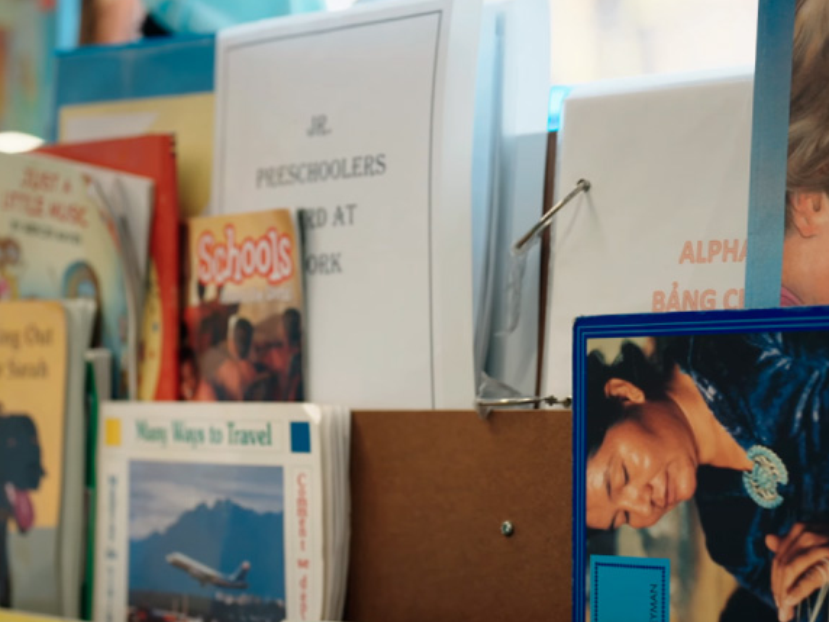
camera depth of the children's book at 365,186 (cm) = 92.0
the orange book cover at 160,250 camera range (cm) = 98.1
